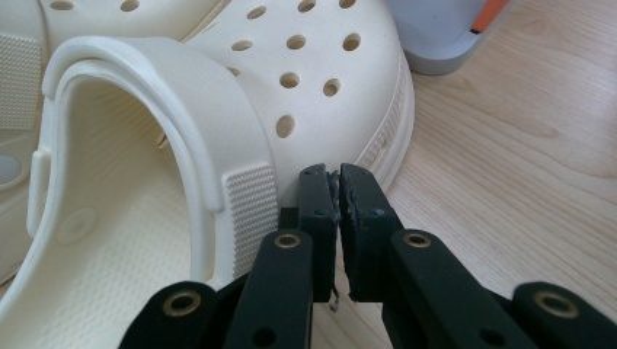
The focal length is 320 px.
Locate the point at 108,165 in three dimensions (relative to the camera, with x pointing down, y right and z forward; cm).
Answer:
(-0.4, -8.5, 13.5)

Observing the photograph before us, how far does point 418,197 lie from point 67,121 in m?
0.147

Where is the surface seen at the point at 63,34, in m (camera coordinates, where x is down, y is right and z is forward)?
(-0.059, -0.102, 0.131)

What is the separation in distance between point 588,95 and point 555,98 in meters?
0.016

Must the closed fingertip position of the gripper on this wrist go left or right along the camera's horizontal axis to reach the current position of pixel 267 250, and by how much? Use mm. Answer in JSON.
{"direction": "left", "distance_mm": 18}

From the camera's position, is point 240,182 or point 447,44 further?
point 447,44

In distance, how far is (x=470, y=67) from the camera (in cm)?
18.3

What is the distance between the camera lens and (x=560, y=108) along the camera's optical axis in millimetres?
165

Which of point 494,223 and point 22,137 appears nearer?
point 22,137

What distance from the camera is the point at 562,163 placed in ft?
0.502

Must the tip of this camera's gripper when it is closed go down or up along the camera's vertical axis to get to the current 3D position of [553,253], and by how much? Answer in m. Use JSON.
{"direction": "down", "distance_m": 0.026}

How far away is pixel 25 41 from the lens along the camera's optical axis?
0.119 meters

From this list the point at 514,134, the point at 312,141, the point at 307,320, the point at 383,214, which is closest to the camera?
the point at 307,320

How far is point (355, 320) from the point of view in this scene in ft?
0.459

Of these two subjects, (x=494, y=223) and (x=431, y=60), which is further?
(x=431, y=60)

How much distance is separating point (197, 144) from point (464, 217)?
0.423 feet

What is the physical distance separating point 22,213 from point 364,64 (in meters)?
0.176

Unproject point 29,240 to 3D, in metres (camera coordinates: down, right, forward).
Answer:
(0.034, -0.144, 0.163)

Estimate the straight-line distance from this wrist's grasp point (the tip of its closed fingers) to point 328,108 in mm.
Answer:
33

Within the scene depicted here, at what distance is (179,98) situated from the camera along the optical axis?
7.6cm

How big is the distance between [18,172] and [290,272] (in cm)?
13.7

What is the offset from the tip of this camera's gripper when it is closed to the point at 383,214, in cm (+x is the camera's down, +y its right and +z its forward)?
(0.1, 1.0, -3.5)

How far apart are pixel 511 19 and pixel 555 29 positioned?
0.079 ft

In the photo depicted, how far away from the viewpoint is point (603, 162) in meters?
0.151

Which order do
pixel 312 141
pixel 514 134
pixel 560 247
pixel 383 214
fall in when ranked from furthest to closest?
pixel 514 134 → pixel 560 247 → pixel 312 141 → pixel 383 214

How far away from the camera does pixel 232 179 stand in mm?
79

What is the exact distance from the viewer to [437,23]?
184 mm
